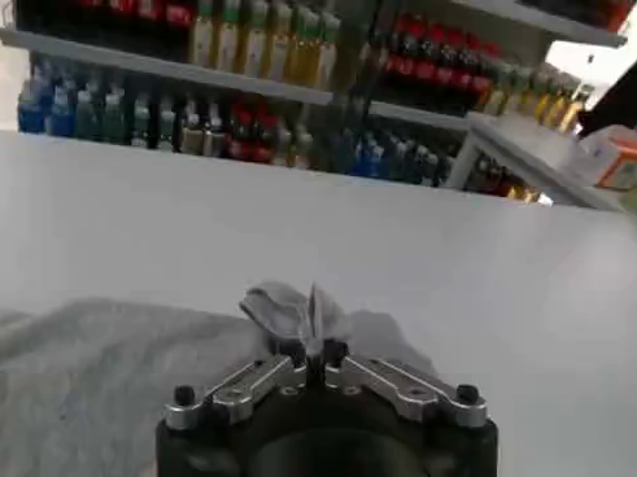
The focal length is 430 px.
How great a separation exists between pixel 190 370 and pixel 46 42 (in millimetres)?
1124

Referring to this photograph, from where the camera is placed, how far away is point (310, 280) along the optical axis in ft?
1.290

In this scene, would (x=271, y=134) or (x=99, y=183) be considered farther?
(x=271, y=134)

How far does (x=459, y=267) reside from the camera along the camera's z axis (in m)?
0.494

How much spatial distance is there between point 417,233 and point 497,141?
2.626 feet

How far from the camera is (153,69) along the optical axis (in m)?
1.126

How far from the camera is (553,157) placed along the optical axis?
43.64 inches

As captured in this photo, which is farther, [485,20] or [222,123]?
[485,20]

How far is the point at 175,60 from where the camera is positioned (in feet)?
3.723

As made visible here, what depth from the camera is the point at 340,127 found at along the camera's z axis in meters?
1.293

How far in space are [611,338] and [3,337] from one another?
1.772 feet

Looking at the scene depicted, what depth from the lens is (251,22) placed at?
1.171m

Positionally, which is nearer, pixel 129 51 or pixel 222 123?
pixel 129 51

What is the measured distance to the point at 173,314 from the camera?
30.9cm

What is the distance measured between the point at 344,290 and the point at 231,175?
0.732 ft

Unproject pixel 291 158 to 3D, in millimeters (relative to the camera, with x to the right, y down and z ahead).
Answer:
(-92, -259, 1395)

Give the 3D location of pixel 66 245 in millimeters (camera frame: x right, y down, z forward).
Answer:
(-210, 6, 340)

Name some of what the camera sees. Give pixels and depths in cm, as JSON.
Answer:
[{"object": "shirt", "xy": [64, 375], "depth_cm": 24.5}]
